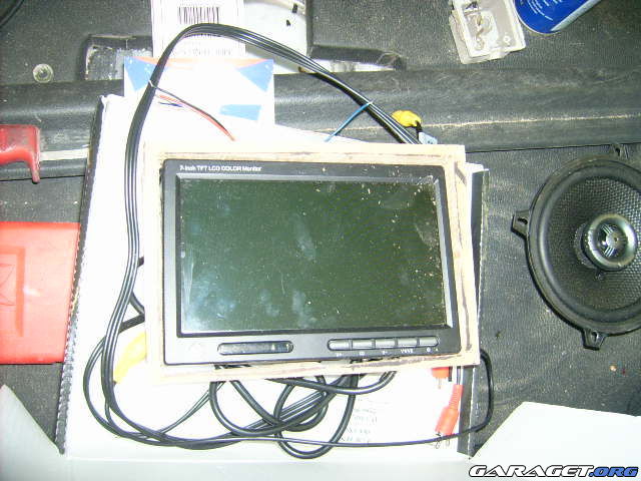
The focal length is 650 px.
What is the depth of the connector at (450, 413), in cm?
40.0
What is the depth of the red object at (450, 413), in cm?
40.0
